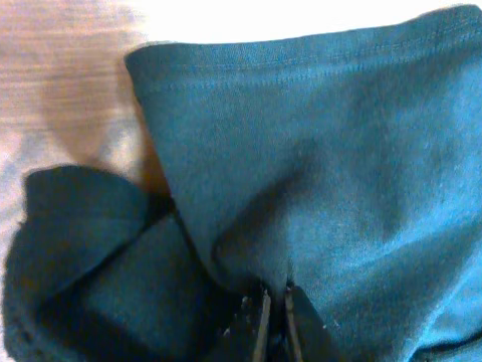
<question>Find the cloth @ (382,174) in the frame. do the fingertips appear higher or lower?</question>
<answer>Lower</answer>
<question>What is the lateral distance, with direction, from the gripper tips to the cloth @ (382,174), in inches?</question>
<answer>Right 2.0 in</answer>
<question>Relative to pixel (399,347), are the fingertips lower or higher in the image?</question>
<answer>Higher</answer>
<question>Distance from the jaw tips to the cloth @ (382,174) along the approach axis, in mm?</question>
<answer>71 mm</answer>
